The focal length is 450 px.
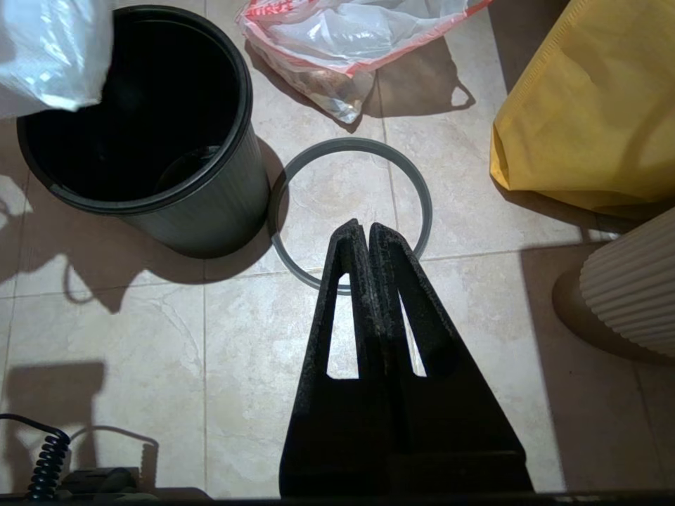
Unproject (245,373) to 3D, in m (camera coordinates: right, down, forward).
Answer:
(-0.134, 0.173, 0.653)

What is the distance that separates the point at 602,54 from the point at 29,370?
33.56 inches

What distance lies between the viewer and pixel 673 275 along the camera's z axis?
0.429 m

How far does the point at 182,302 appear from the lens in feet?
2.255

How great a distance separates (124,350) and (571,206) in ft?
2.332

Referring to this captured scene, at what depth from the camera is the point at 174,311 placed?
26.95 inches

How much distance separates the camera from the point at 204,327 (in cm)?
67.5

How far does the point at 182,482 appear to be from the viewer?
0.616m

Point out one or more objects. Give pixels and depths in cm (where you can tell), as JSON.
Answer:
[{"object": "new bag", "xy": [23, 56]}, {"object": "bin", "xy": [200, 211], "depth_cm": 52.1}]

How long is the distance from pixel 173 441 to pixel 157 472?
0.044 meters

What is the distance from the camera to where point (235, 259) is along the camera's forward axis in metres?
0.702

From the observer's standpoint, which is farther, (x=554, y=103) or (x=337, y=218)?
(x=337, y=218)

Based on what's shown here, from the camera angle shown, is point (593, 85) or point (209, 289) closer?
point (593, 85)

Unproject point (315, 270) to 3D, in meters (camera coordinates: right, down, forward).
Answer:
(-0.035, 0.027, 0.692)

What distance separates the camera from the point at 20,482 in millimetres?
627

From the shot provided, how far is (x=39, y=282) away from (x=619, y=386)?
34.44 inches

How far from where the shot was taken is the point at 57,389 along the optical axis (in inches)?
26.08

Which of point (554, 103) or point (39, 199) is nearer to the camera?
point (554, 103)
